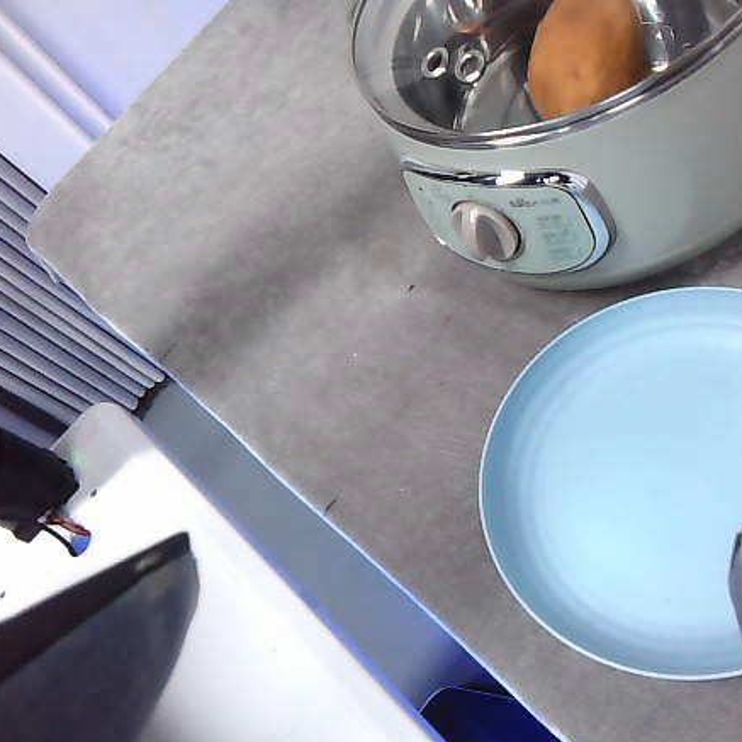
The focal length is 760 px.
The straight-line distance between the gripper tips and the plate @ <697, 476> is 27 cm.
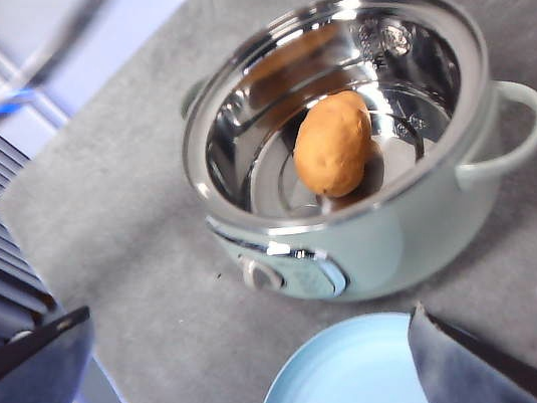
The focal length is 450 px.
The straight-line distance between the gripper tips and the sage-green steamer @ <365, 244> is 18 cm.
